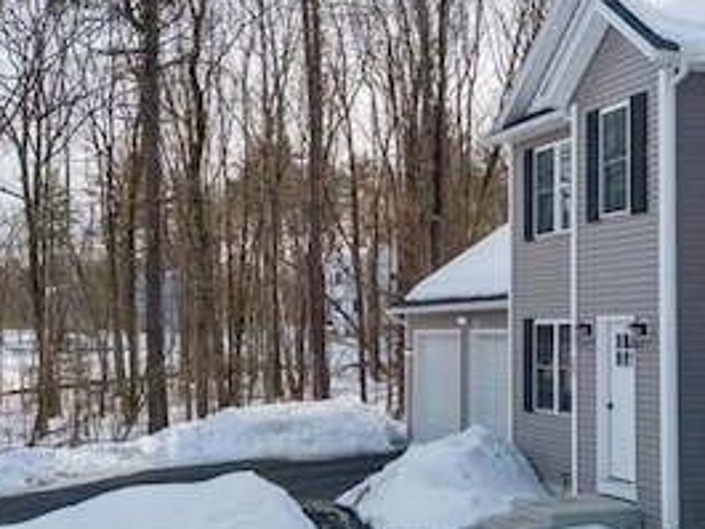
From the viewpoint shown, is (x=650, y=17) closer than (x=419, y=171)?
Yes

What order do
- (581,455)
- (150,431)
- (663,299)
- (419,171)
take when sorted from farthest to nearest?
(419,171) → (150,431) → (581,455) → (663,299)

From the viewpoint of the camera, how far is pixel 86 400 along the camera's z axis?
28.9 m

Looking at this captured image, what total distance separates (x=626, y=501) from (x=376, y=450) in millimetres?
9498

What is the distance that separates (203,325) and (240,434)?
251 inches

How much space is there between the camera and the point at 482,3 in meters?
28.4

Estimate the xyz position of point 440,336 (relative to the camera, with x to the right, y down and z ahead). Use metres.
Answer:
(1.46, 1.19, 18.69)

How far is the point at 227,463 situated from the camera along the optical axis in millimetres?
19545

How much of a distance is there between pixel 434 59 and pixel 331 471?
12.8 meters

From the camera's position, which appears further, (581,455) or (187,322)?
(187,322)

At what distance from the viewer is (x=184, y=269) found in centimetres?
2911

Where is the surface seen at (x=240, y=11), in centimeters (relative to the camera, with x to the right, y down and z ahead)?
(-276, -636, 2910)

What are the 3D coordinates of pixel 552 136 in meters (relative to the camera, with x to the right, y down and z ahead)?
(2.57, -1.65, 14.37)

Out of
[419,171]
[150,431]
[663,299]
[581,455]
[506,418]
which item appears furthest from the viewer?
[419,171]

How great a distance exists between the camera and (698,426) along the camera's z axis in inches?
423

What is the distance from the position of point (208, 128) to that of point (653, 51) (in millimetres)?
20365

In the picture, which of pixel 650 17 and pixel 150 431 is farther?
pixel 150 431

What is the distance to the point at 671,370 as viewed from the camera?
35.1 feet

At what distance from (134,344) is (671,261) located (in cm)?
1856

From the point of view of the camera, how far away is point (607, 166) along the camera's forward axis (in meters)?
12.3

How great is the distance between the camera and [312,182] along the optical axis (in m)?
24.8

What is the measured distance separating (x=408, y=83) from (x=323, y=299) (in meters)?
6.86

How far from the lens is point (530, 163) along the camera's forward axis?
591 inches
